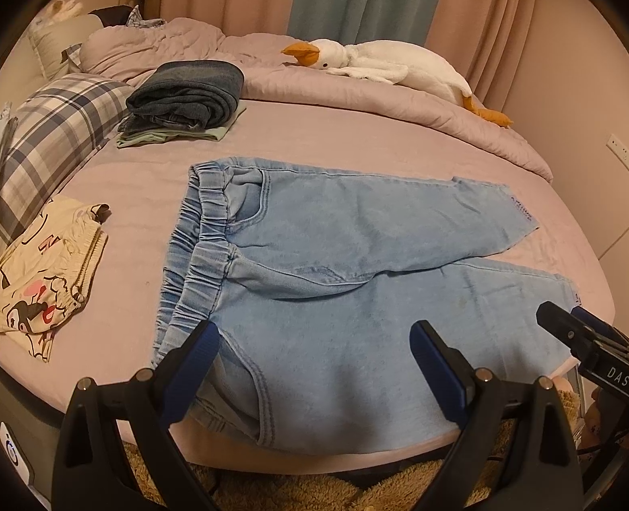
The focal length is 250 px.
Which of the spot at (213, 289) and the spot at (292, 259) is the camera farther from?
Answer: the spot at (292, 259)
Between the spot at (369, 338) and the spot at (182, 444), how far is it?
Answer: ~18.6 centimetres
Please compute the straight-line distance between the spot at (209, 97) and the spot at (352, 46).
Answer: ~72.1 centimetres
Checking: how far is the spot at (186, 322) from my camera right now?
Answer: ~15.8 centimetres
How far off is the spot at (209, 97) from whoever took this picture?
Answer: ~33.8 centimetres
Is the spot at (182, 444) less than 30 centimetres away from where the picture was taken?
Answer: yes
